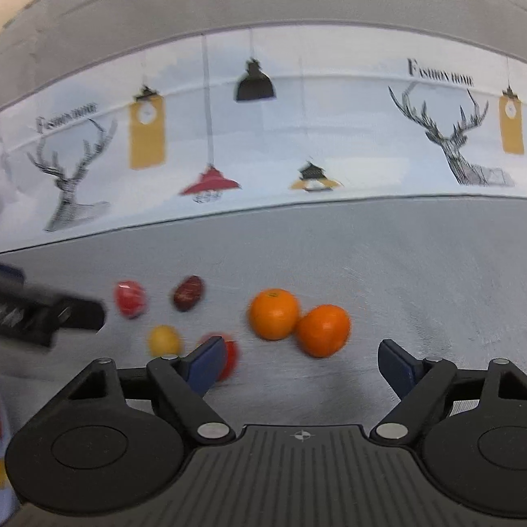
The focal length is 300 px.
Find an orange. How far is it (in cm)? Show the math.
Location: (273, 313)
Opposite edges: (248, 314), (299, 314)
Apparent span = 299 - 248 = 51 px
Real span ≈ 3.6 cm
Distance = focal length · real span / apparent span = 300 · 3.6 / 51 = 21.2 cm
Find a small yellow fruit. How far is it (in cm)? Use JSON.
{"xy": [165, 341], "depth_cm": 19.6}
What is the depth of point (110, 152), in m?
0.372
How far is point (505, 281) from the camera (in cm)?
24.5
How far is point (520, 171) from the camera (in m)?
0.412
